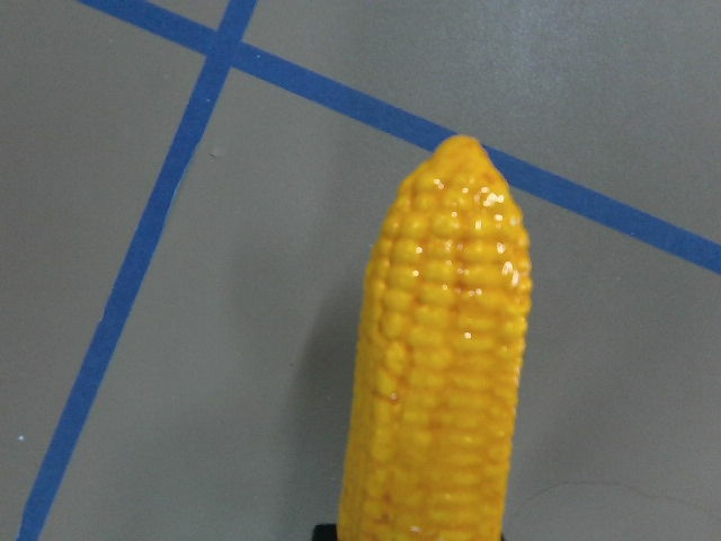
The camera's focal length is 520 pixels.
Input: How much distance separates the camera from pixel (x=418, y=432)?
Output: I'd say 11.5 centimeters.
Input: Compute the depth of pixel (x=38, y=267) in camera coordinates.
Output: Somewhere near 20.5 centimeters.
Input: Is pixel (x=438, y=337) at less than 7 centimeters from the camera?
Output: No.
Input: What distance is pixel (x=539, y=176) from the camera at?
Output: Its depth is about 19.5 centimeters.
Input: how far away is pixel (x=562, y=469) from the camera in this shot
Output: 20.2 centimeters, roughly.
